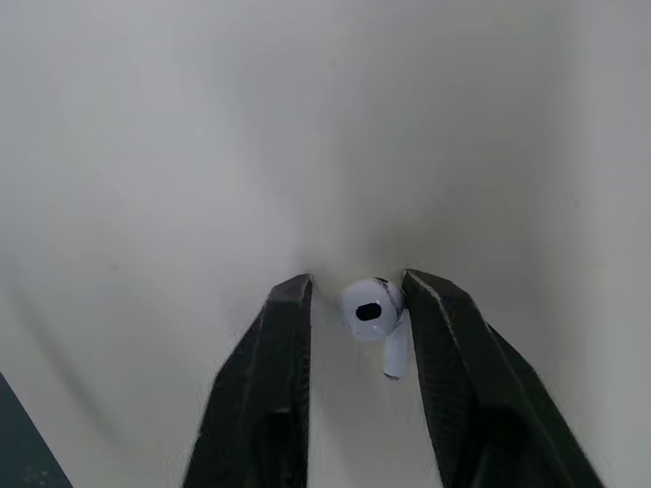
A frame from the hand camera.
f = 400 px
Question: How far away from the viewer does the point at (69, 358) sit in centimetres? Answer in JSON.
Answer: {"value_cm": 13.1}

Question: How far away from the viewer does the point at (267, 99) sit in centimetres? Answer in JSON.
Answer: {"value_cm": 8.7}

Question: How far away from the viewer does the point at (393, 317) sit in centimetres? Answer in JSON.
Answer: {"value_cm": 9.5}

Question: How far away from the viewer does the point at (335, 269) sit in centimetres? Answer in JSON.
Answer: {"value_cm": 10.1}

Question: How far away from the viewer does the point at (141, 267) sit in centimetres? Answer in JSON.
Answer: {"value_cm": 11.1}

